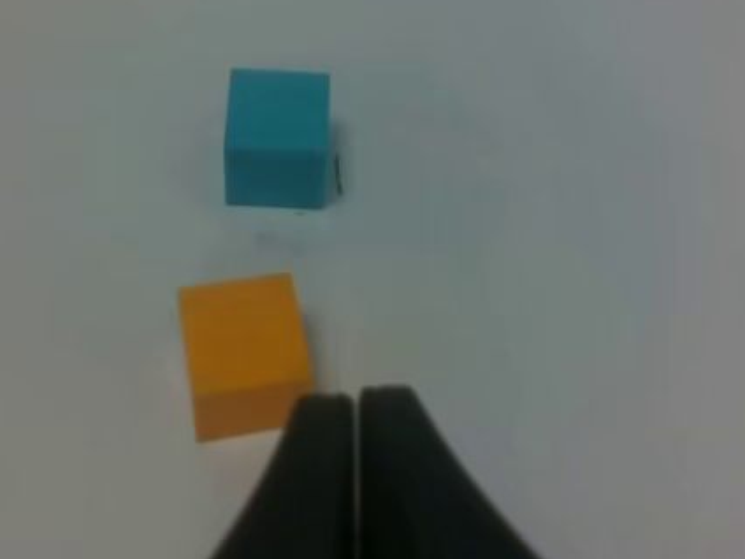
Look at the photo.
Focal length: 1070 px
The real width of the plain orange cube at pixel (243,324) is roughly 1.6 in.
